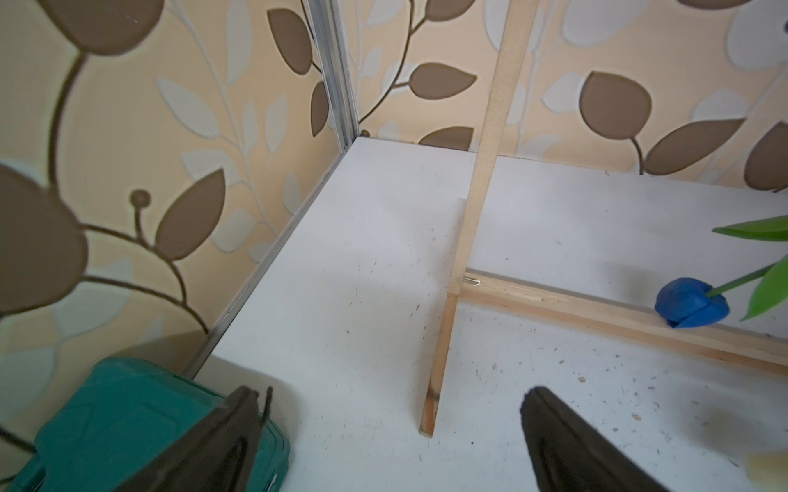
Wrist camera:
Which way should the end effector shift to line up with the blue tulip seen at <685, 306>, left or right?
Right
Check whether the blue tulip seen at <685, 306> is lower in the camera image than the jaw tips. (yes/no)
No
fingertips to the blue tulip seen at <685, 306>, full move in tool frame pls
0.243 m right, 0.058 m down and 0.120 m forward
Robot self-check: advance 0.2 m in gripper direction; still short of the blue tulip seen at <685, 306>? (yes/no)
No
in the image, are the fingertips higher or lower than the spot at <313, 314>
Lower
